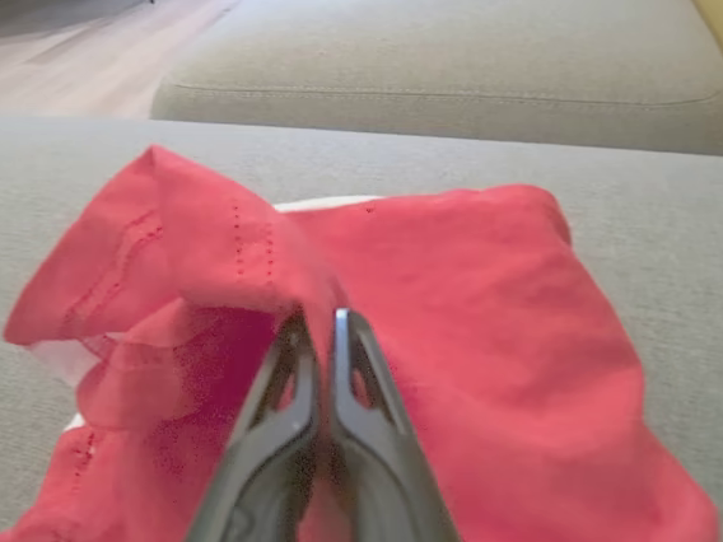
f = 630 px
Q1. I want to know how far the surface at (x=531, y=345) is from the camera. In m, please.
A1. It's 0.161 meters away.

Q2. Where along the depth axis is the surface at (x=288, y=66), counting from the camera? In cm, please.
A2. Estimated at 59.1 centimeters.

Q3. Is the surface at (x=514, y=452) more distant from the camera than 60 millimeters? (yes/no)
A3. yes

